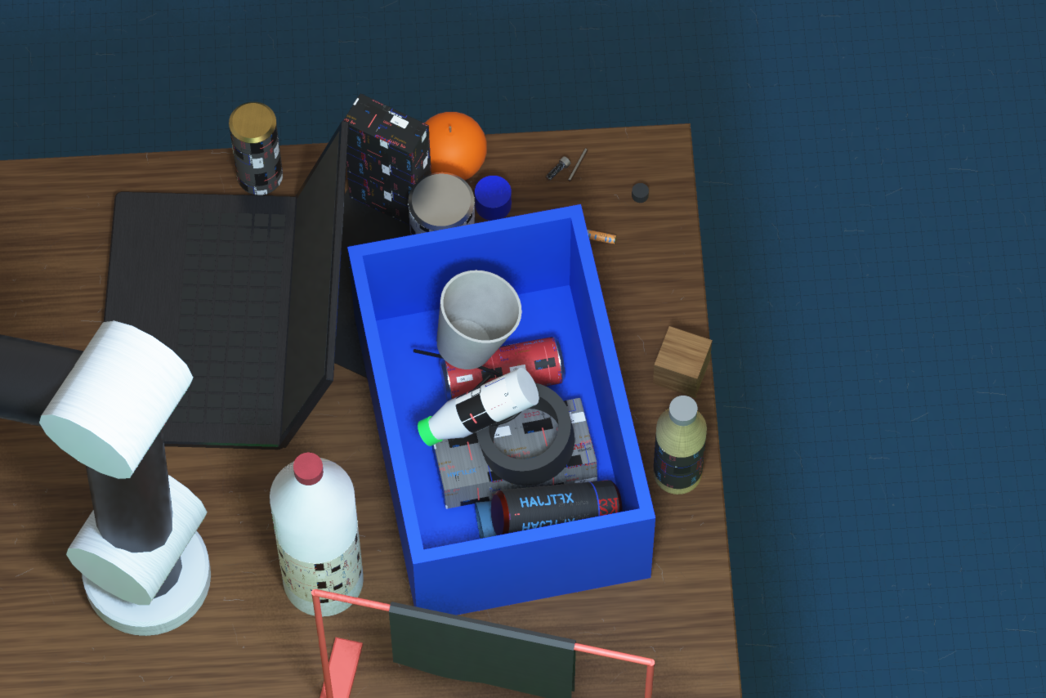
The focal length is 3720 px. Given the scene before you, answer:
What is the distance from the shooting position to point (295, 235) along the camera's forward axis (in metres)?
4.230

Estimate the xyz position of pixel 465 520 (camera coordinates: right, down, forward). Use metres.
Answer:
(-0.063, 0.189, 4.102)

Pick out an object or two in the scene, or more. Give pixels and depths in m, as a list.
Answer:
- cap (640,193): 4.265 m

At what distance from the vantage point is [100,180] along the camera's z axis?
4.288 metres

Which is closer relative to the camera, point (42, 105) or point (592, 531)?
point (592, 531)

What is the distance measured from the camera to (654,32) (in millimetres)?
5267

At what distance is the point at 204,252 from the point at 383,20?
1114 millimetres

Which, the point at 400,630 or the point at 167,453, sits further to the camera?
the point at 167,453

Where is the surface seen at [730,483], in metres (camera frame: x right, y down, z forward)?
(0.277, 0.180, 4.971)

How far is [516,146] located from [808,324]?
88.5 cm

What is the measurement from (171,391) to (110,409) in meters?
0.070

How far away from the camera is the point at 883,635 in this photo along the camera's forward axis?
487.8 centimetres

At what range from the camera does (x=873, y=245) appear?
201.68 inches

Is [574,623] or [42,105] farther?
[42,105]

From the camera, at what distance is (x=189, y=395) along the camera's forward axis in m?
4.159

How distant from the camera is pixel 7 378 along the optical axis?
11.974ft

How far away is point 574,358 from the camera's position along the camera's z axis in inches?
164.79

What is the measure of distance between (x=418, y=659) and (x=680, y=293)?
0.649 metres
